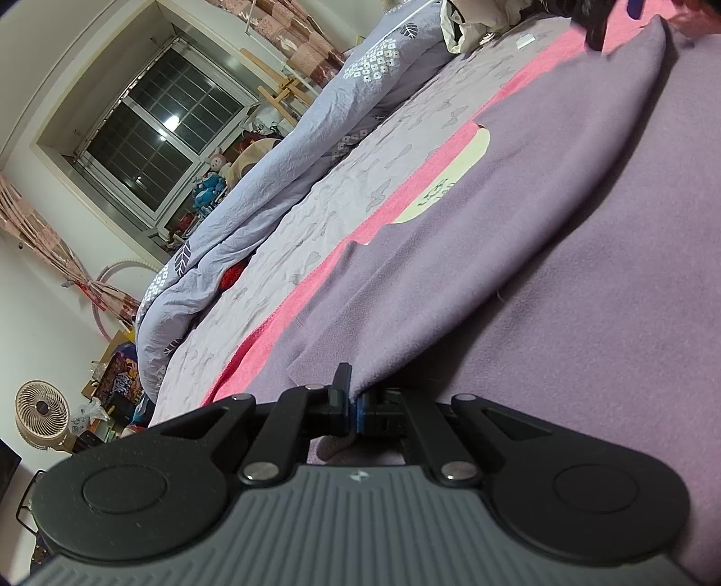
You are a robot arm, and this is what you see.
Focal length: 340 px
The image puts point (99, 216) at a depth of 1.79 meters.
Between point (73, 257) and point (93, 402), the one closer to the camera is point (93, 402).
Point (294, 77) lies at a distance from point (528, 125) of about 2.16 meters.
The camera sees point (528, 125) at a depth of 0.18 meters.
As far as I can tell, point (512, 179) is 0.15 meters from the camera.
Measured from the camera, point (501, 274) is 0.11 meters away.
